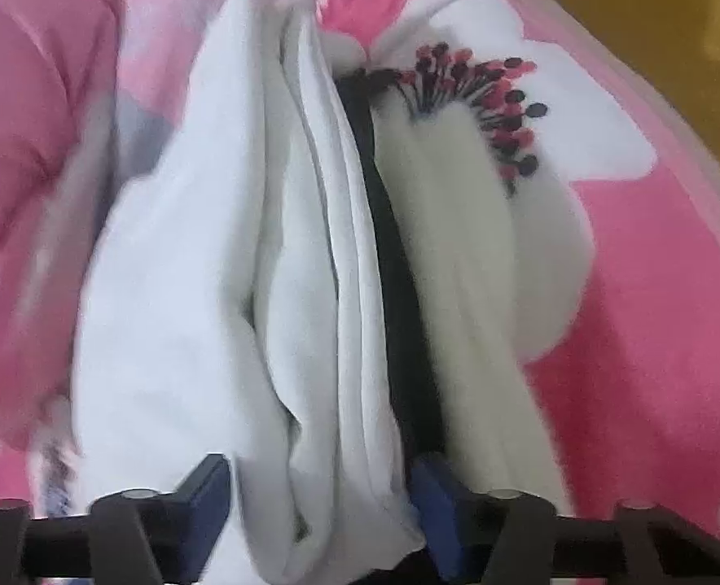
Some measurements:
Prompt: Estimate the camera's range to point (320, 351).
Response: 141 millimetres

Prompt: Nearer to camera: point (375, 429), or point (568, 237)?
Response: Point (375, 429)

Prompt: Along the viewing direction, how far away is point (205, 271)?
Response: 154 millimetres

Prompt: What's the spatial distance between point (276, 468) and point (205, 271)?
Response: 56 millimetres

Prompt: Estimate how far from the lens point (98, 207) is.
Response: 511 millimetres

